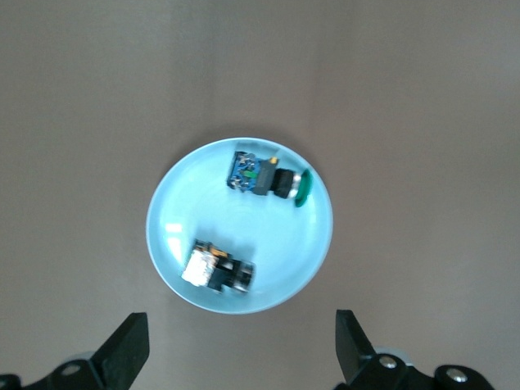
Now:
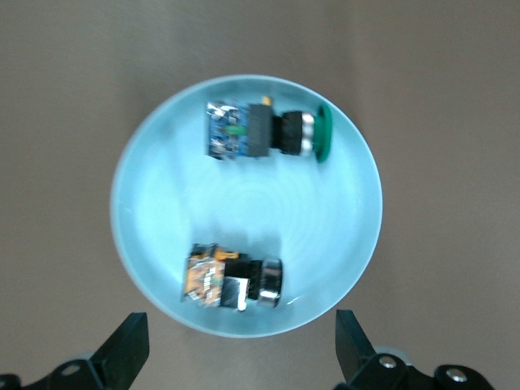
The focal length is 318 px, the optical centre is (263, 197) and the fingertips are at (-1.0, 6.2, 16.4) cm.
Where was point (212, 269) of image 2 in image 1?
[208, 260]
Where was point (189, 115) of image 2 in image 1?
[216, 153]
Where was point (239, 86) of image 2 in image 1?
[257, 144]
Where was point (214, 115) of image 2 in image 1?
[239, 162]
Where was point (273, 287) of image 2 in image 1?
[244, 281]
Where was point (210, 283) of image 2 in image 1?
[203, 270]
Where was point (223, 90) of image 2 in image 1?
[246, 144]
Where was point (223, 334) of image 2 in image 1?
[200, 306]
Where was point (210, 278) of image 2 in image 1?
[205, 266]
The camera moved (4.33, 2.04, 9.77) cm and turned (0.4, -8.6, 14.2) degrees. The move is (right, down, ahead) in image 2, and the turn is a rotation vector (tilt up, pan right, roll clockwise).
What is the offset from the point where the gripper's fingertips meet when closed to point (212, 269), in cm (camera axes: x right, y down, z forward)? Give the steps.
In image 1: (208, 260)
Lens distortion: small
Without the rotation = (208, 260) rotated by (-0.4, 8.6, -14.2) degrees = (273, 267)
Parallax in x = 273 - 212 = 61 px
Pixels from centre = 273 - 263 = 10 px
Depth = (focal length * move right - pixels from centre * move ahead) / parallax = (318 * 4.33 - 10 * 9.77) / 61 = (1376.94 - 97.7) / 61 = 1279.24 / 61 = 21.0 cm
Right of the camera = (x - centre x) * depth / focal length = (212 - 263) * 21.0 / 318 = -3.4 cm
Down from the camera = (y - centre y) * depth / focal length = (269 - 197) * 21.0 / 318 = 4.8 cm
From the fingertips = (right, down, depth) - fingertips = (-3.4, 4.8, 21.0) - (-1.0, 6.2, 16.4) = (-2.4, -1.4, 4.6) cm
Is that point where the fingertips would close? no
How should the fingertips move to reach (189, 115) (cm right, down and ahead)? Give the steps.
In image 1: (216, 153)
Lens distortion: small
Without the rotation = (216, 153) rotated by (-0.4, 8.6, -14.2) degrees = (255, 163)
Parallax in x = 255 - 189 = 66 px
Pixels from centre = 255 - 263 = -8 px
Depth = (focal length * move right - pixels from centre * move ahead) / parallax = (318 * 4.33 - (-8) * 9.77) / 66 = (1376.94 - (-78.16)) / 66 = 1455.1 / 66 = 22.0 cm
Right of the camera = (x - centre x) * depth / focal length = (189 - 263) * 22.0 / 318 = -5.1 cm
Down from the camera = (y - centre y) * depth / focal length = (115 - 197) * 22.0 / 318 = -5.7 cm
From the fingertips = (right, down, depth) - fingertips = (-5.1, -5.7, 22.0) - (-1.0, 6.2, 16.4) = (-4.1, -11.9, 5.6) cm
Is that point where the fingertips would close? no
